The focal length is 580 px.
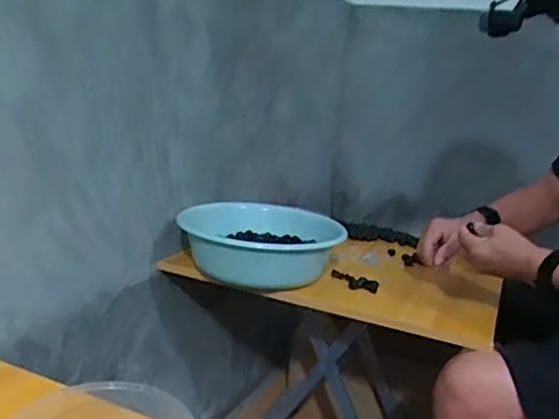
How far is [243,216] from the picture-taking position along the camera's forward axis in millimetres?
1019

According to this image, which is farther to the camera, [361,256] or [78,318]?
[361,256]

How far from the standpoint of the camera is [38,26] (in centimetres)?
66.9

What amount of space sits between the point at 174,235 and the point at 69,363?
0.884ft

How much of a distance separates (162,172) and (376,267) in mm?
407

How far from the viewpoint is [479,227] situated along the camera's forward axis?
79.3cm

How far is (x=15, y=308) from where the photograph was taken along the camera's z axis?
73.2 centimetres

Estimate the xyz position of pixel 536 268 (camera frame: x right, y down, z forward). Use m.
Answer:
(0.328, 0.075, 0.735)

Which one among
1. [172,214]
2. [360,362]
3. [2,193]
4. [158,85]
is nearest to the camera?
[2,193]

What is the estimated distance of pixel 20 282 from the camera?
2.399 ft

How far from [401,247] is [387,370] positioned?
33.3 cm

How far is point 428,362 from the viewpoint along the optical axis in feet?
4.04

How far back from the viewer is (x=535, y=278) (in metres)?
0.74

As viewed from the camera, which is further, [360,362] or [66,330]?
[360,362]

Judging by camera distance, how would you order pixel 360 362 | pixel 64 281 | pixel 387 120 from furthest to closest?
pixel 387 120 > pixel 360 362 > pixel 64 281

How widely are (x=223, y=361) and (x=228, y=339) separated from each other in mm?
53

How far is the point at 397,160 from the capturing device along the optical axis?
1.56 meters

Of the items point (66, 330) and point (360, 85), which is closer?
point (66, 330)

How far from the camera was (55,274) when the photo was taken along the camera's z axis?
781 mm

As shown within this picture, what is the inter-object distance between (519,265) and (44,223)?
620mm

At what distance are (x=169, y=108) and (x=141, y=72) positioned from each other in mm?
91

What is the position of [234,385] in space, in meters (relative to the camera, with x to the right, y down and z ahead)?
(-0.103, 0.404, 1.318)

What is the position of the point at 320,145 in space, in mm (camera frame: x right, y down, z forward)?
(104, -161, 1456)
